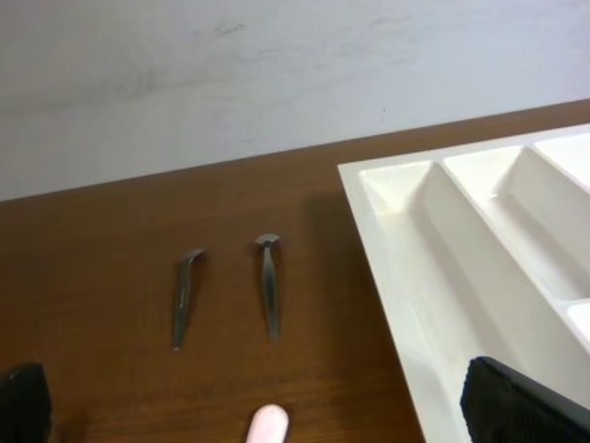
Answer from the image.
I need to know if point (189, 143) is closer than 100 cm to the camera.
yes
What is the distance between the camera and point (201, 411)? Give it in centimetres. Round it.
28 cm
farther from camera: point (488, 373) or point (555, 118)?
point (555, 118)
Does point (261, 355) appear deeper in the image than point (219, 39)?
no
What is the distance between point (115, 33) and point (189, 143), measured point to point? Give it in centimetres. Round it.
16 cm
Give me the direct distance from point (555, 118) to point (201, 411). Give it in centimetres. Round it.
55 cm
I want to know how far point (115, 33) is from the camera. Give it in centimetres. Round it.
53 cm
